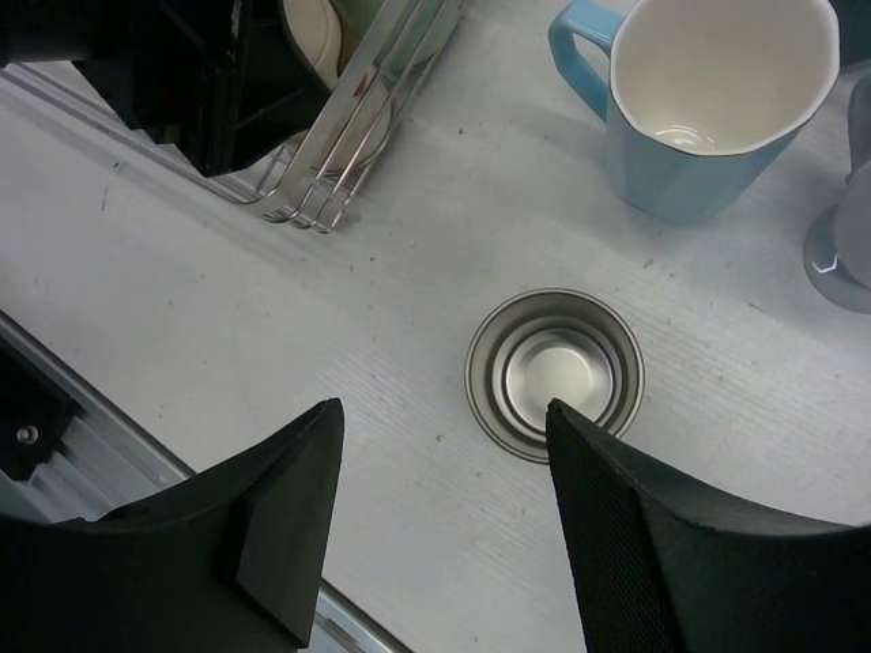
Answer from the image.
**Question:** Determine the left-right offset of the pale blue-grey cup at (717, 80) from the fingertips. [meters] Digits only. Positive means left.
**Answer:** -0.123

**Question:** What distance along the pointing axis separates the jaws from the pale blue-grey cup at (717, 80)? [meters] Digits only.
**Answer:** 0.158

